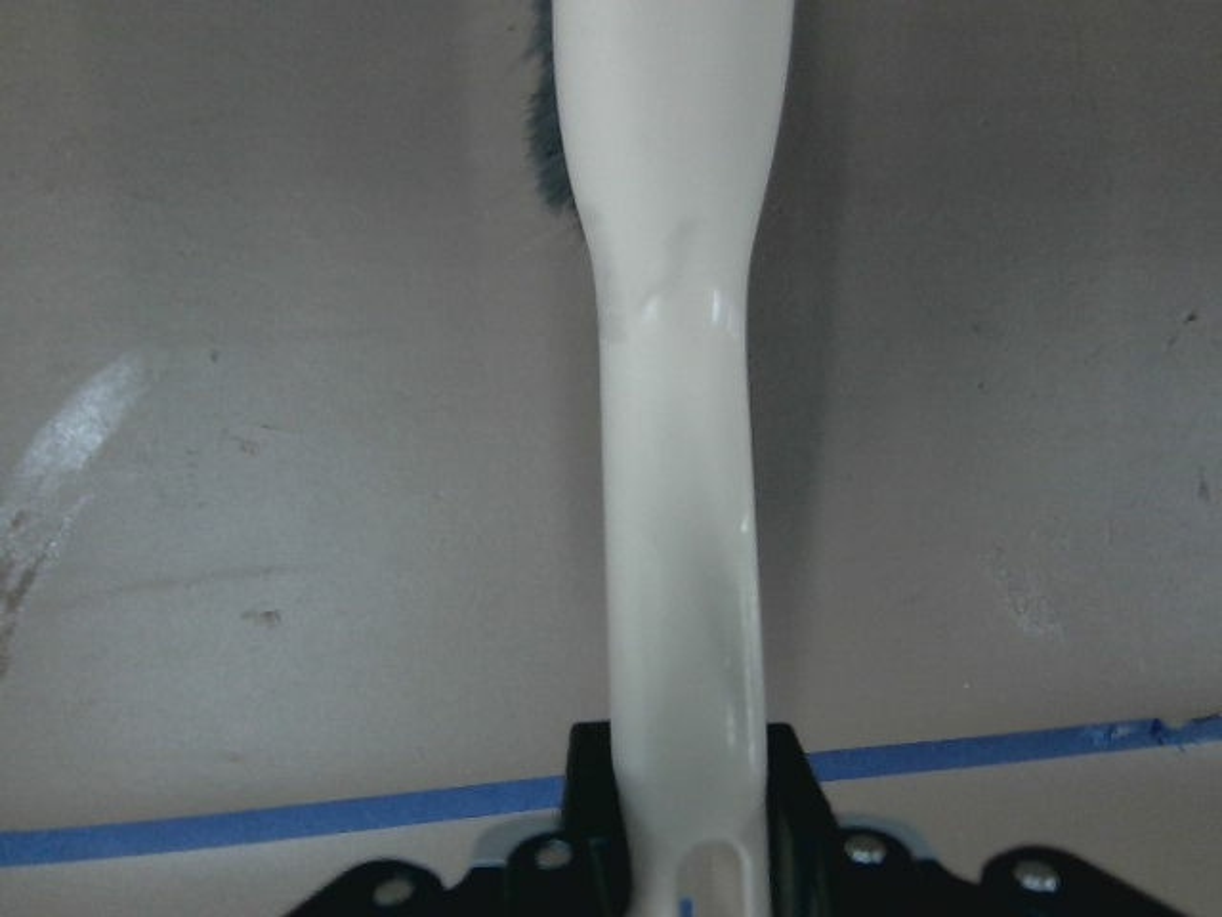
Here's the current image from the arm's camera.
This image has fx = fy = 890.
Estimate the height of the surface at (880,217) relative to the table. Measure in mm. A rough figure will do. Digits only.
0

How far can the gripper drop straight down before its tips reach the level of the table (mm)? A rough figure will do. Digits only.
87

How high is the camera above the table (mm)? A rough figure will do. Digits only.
231

